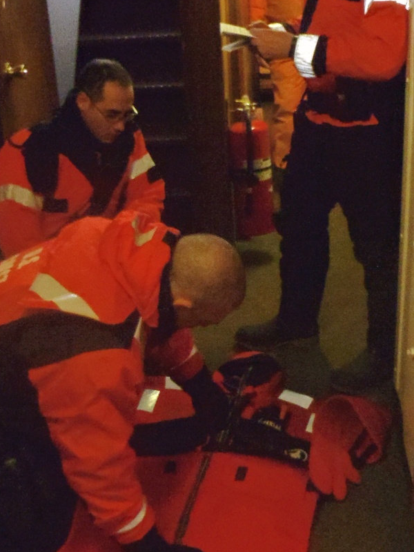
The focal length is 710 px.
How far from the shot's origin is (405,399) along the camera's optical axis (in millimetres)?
1976

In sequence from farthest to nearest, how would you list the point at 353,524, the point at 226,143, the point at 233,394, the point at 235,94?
the point at 235,94 → the point at 226,143 → the point at 233,394 → the point at 353,524

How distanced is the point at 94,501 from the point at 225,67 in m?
2.55

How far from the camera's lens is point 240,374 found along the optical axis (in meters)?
2.12

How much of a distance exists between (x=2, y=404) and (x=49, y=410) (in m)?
0.20

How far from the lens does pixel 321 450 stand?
1.82 m

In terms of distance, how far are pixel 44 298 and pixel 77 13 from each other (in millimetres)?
2954

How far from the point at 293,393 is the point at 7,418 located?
34.5 inches

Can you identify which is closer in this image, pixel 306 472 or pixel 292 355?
pixel 306 472

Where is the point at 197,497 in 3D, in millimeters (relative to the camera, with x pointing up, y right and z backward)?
(-543, -23, -1722)

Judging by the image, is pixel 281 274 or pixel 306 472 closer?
pixel 306 472

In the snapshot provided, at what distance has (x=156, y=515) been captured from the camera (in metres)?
1.68

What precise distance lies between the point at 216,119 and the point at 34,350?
78.6 inches

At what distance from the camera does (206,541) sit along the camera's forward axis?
5.21 feet

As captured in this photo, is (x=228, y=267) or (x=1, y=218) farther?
(x=1, y=218)

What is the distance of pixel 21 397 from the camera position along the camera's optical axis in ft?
4.90

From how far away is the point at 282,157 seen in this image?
4208 millimetres

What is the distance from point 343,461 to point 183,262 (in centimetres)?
76

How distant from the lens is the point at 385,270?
2214 millimetres

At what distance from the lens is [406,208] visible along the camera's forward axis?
1.95 meters

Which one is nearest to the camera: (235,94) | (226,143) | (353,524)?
(353,524)

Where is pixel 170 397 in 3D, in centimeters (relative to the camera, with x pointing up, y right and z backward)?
(-36, -11, -208)

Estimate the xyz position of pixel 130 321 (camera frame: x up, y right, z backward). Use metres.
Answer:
(-0.09, -0.16, -1.46)
